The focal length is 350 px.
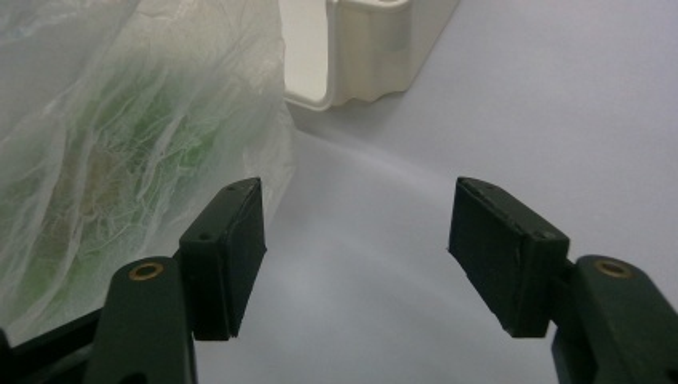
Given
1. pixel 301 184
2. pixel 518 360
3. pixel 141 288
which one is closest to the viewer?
pixel 141 288

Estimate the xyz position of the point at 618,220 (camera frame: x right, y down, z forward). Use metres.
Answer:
(0.131, 0.013, 0.162)

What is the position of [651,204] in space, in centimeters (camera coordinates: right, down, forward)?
(14.7, 0.6, 16.2)

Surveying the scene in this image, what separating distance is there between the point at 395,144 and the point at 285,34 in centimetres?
13.4

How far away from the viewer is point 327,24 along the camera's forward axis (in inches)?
6.15

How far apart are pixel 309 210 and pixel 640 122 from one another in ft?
0.59

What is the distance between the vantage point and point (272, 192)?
0.20 meters

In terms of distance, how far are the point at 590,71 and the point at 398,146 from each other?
12.0 centimetres

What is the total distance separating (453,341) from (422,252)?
42mm

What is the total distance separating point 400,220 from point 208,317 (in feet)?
0.41

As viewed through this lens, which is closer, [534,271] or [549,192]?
[534,271]

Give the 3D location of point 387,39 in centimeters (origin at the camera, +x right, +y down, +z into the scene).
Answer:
(2.3, -7.0, 15.9)

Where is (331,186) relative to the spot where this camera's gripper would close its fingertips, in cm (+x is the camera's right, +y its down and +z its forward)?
(-1.3, -1.0, 8.8)

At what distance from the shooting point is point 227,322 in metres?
0.07

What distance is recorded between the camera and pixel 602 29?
21.2 cm

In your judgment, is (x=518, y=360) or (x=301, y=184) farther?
(x=301, y=184)

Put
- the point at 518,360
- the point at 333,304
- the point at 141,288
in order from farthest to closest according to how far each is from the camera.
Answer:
the point at 333,304 > the point at 518,360 > the point at 141,288

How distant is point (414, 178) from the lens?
0.19m

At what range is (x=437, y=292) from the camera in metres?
0.16

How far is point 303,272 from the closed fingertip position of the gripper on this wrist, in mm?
81

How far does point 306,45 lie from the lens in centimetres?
25.6

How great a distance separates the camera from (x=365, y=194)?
19.3 centimetres

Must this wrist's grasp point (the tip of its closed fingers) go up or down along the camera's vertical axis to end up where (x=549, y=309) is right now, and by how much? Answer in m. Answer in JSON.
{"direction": "down", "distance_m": 0.019}

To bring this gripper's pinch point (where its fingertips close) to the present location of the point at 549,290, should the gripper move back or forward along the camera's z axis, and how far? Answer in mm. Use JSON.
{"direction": "back", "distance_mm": 38}

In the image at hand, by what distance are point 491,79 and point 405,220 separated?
0.347ft

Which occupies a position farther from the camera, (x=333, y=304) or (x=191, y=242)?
(x=333, y=304)

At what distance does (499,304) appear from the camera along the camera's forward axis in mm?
83
